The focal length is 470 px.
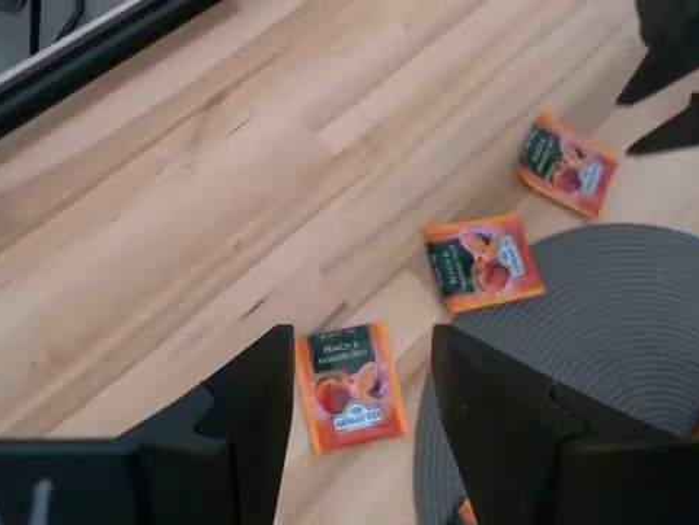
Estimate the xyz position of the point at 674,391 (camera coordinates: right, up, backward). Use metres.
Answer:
(0.240, -0.096, -0.359)

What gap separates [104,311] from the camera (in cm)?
29.5

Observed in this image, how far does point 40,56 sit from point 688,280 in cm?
51.4

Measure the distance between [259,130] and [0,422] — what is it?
25.3 cm

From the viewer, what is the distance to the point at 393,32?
1.280 feet

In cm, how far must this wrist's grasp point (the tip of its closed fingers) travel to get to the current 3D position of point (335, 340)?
21.1

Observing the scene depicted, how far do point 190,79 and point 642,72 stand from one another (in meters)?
0.314

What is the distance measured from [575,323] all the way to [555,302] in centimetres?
2.1

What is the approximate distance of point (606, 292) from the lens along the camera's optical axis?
0.368 m

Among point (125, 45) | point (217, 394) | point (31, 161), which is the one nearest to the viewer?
point (217, 394)

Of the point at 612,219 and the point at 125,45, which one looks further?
the point at 612,219

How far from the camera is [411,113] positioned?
37.5 cm

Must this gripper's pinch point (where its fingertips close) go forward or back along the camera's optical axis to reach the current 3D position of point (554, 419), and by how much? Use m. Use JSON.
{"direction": "back", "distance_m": 0.046}

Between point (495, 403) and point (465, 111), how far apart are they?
348 mm

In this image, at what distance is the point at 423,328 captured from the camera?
33.4cm

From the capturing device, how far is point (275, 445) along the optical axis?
83 mm

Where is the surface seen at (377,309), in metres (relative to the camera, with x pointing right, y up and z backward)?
(0.019, -0.033, -0.331)

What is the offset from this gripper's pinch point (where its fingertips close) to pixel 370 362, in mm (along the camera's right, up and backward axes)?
(10, -47, -210)

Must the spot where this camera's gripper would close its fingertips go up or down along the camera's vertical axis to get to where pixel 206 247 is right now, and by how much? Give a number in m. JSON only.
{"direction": "up", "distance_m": 0.030}

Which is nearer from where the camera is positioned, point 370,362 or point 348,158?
point 370,362

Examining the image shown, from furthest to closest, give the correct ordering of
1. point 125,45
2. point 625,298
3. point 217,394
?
point 625,298 → point 125,45 → point 217,394

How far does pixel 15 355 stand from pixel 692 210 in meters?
0.516

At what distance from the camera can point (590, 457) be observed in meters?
0.055

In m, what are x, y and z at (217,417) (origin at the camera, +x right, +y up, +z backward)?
(-0.018, -0.021, -0.063)

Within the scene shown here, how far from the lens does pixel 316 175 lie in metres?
0.347

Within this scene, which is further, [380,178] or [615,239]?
[615,239]

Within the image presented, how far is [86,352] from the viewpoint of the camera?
0.287 meters
